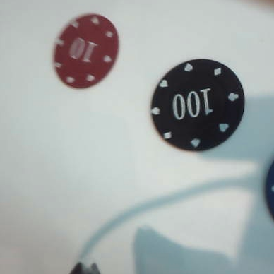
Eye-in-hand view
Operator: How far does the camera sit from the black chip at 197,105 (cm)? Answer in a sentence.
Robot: From the viewpoint of this photo, the black chip at 197,105 is 13.3 centimetres away.
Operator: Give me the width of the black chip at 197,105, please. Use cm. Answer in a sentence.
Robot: The width across the black chip at 197,105 works out to 3.8 centimetres.
